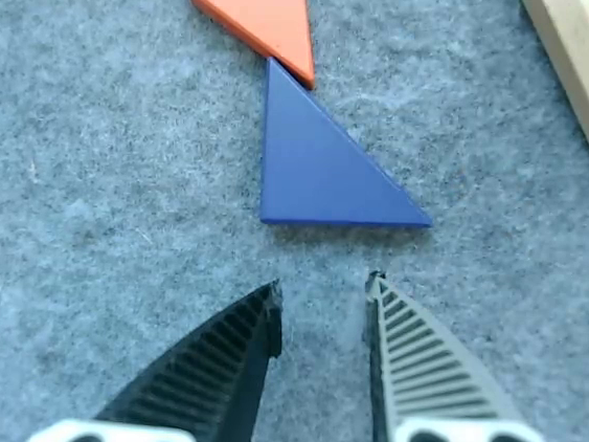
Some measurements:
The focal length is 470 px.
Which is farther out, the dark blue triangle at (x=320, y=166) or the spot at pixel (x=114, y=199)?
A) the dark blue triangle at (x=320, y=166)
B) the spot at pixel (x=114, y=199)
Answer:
B)
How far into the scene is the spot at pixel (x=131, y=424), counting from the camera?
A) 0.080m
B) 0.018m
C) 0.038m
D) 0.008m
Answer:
A)
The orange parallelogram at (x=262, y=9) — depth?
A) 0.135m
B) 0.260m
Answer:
A)
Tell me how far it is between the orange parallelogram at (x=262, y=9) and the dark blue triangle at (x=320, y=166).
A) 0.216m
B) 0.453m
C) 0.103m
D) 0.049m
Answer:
D)
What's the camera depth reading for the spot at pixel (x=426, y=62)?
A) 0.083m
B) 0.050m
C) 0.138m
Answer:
C)
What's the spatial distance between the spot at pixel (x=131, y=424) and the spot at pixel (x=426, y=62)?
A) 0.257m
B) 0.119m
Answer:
B)
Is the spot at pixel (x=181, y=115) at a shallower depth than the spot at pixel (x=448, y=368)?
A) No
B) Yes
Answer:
A)
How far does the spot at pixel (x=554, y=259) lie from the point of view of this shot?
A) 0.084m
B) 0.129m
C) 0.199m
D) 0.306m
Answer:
B)
